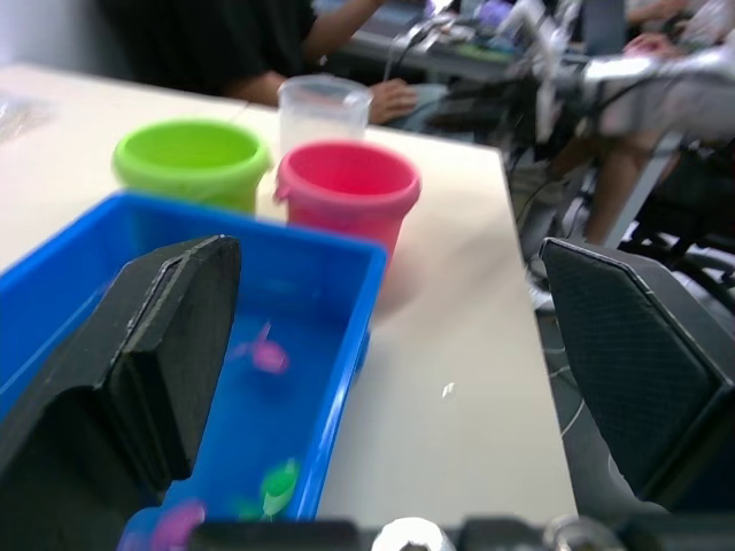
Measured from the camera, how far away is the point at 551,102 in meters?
0.375

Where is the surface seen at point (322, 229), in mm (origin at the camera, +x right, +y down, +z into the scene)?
(-30, -33, 319)

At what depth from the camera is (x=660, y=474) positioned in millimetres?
64

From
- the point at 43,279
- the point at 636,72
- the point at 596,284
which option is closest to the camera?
the point at 596,284

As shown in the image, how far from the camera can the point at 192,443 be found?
71 millimetres

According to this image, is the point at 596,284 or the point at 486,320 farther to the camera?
the point at 486,320

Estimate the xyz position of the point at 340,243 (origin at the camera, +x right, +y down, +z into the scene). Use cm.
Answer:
(-1.5, -2.0, 28.6)

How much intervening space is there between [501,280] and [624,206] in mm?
1022

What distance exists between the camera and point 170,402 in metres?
0.062

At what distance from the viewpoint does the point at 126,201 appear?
0.300m

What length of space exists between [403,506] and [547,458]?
0.329 feet

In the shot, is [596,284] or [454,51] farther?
[454,51]

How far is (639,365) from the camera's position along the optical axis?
67mm

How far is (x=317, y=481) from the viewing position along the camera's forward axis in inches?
6.02

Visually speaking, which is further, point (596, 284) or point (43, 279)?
point (43, 279)

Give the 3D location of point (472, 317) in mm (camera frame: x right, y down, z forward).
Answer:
(89, 34, 370)

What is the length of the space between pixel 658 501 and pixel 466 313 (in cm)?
30.9

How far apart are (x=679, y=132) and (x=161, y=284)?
455 mm

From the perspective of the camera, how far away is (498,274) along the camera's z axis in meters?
0.415

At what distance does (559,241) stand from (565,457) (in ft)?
0.767

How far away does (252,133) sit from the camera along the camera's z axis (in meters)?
0.372

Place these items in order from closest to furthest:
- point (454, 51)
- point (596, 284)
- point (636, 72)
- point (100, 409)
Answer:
1. point (100, 409)
2. point (596, 284)
3. point (636, 72)
4. point (454, 51)

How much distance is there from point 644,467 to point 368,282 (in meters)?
0.195
